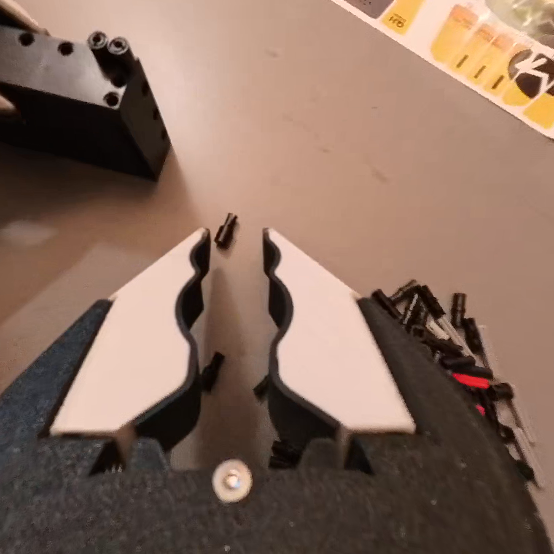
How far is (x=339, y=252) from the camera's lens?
6.79 inches

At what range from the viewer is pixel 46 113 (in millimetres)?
126

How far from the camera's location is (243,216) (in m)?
0.171

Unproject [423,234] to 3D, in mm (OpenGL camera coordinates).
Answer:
(71, 22, -178)

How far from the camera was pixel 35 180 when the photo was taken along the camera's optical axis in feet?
0.534

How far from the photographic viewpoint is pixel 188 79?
0.182 m

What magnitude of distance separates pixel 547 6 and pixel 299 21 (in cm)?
14.4

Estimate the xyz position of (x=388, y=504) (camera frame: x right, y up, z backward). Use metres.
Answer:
(0.016, -0.033, -0.053)

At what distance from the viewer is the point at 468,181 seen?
18.5 cm

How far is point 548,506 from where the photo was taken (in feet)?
0.528

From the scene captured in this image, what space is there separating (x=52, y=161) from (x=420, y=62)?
209 mm

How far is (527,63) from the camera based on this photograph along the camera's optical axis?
0.661 feet

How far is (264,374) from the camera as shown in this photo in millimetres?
158

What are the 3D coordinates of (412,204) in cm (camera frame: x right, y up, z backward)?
(6.8, 3.8, -18.1)
